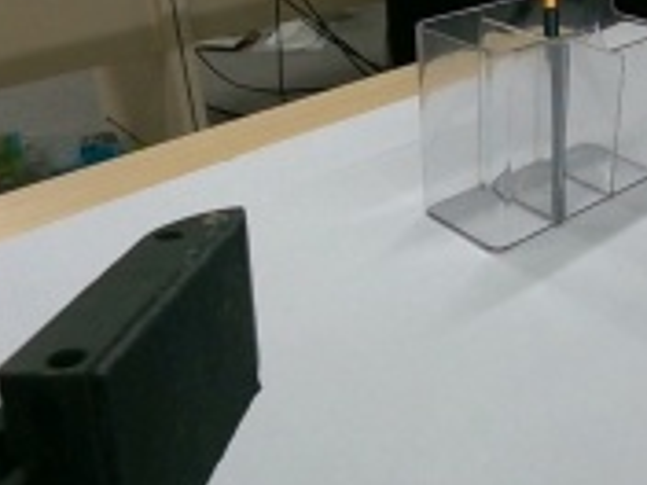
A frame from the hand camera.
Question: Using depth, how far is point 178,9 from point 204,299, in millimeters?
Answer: approx. 1583 millimeters

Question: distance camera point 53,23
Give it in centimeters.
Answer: approx. 152.0 centimeters

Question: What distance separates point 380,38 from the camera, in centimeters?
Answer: approx. 180.5 centimeters

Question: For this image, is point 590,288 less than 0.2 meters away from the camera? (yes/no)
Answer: no

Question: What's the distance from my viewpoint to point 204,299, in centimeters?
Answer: approx. 8.3 centimeters

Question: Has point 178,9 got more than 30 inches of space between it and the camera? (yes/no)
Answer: yes

